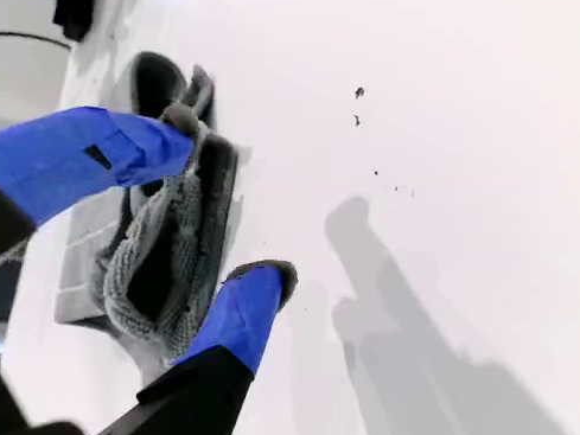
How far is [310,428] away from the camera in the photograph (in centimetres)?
14.4

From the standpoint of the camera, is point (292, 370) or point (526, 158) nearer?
point (526, 158)

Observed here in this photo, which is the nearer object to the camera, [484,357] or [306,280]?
[484,357]

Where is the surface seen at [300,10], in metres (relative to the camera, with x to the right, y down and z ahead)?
(0.004, -0.072, 0.186)

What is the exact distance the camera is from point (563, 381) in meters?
0.095

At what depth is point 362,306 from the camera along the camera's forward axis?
13.6 cm

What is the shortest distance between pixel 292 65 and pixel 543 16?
0.089 meters

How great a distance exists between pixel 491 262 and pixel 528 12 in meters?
0.055

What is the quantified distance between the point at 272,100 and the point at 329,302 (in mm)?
80

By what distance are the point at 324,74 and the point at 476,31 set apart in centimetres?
5.4

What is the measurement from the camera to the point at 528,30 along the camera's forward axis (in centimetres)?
11.4

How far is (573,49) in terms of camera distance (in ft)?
0.345

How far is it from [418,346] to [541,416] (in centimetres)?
3.0

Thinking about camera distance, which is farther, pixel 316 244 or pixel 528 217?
pixel 316 244

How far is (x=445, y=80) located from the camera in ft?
0.425

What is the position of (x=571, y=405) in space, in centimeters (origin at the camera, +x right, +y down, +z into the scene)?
(5.0, 3.3, 9.4)

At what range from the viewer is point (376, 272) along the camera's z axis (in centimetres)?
13.4

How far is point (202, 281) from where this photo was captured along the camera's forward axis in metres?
0.193

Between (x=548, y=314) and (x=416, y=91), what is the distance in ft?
0.212

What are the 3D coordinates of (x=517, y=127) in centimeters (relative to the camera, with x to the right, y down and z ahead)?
(4.9, -1.9, 11.2)

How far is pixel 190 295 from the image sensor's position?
19.2 cm
